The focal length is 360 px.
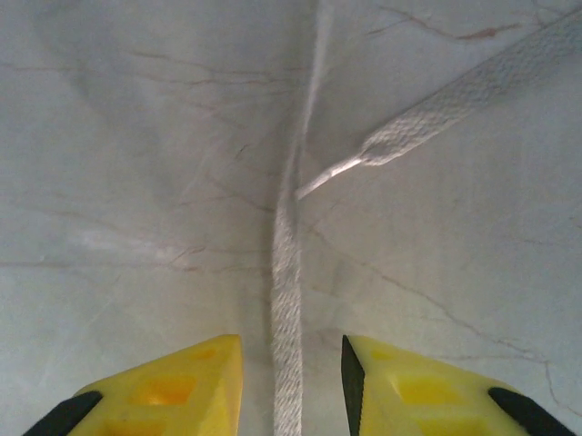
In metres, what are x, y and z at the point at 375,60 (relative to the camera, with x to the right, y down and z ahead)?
(0.019, -0.034, 0.077)

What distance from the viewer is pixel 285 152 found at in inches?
3.27

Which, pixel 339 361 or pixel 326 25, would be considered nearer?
pixel 326 25

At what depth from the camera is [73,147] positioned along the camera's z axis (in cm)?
8.4

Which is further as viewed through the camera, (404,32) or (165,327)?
(165,327)

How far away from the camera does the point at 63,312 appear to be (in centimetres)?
9.8

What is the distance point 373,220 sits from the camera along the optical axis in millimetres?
88

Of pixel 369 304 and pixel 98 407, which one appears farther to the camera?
pixel 369 304

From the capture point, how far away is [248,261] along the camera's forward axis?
0.09 metres

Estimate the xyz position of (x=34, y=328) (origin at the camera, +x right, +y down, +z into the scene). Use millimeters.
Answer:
(-72, 31, 100)

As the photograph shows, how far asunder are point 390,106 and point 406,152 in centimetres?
1.1

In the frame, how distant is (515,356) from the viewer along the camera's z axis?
99 mm

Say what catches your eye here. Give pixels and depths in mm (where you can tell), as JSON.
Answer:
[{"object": "flat strand", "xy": [286, 272]}, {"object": "table", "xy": [127, 136], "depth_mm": 83}]

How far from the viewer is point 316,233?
0.09 metres

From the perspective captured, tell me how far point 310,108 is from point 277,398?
0.271 ft

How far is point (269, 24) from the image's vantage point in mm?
75

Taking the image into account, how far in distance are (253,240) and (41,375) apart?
7.8 centimetres

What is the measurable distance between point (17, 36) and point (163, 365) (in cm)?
7.7
